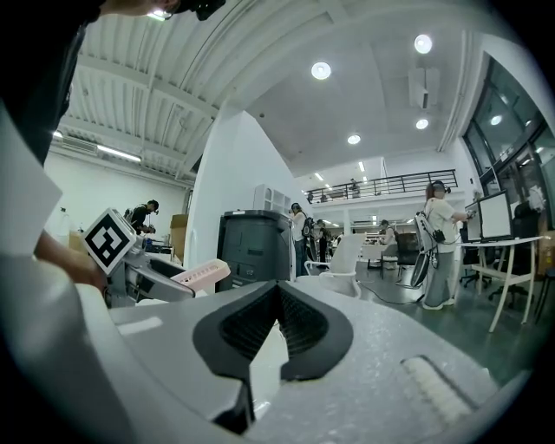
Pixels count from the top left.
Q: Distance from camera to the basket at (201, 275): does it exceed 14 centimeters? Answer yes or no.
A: yes
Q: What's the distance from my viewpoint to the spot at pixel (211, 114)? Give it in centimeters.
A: approximately 143.3 centimeters
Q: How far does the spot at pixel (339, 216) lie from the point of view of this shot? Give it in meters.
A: approximately 5.730 meters
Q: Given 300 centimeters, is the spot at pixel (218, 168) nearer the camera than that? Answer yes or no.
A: yes
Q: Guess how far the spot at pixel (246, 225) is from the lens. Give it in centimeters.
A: approximately 102.9 centimeters
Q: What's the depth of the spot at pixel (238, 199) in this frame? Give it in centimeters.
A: approximately 225.9 centimeters
